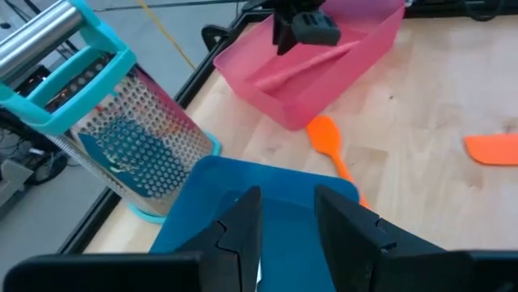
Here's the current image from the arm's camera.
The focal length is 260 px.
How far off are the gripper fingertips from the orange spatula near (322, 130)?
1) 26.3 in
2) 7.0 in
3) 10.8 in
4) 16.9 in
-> 3)
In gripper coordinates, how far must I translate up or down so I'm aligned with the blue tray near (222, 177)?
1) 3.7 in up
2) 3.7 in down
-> 2)
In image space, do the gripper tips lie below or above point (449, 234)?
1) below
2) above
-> 2)
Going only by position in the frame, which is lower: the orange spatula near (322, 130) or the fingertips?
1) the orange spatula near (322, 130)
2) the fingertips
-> 2)
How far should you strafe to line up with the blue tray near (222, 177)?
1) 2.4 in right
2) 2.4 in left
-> 2)
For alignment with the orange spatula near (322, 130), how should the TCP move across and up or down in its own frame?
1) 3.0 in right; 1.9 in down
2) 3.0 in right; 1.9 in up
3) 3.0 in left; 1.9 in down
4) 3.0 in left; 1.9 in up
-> 1)
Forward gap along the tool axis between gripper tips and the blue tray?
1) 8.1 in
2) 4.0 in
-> 1)
